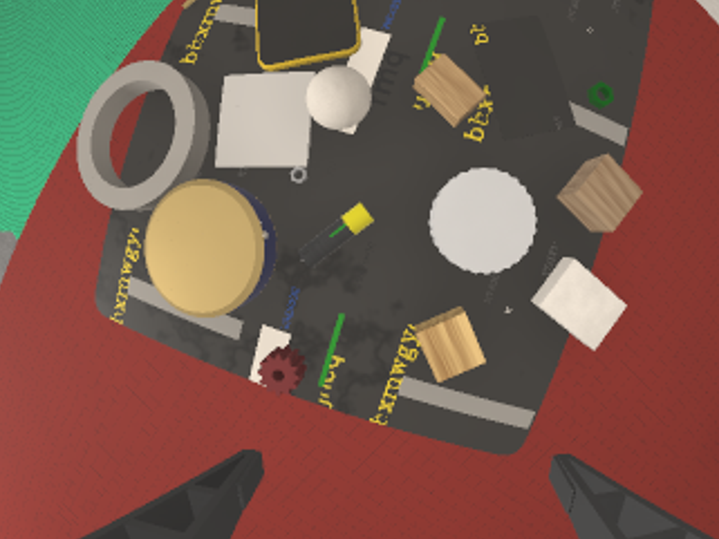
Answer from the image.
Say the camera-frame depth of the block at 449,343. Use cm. The camera is 25.0cm from the block at 449,343.
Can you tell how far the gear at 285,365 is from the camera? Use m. About 0.260m.
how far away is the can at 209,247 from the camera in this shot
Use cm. That's 24.6cm.
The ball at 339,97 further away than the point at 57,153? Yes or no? No.
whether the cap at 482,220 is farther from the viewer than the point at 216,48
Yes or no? No.
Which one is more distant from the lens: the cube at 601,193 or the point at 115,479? Farther: the point at 115,479
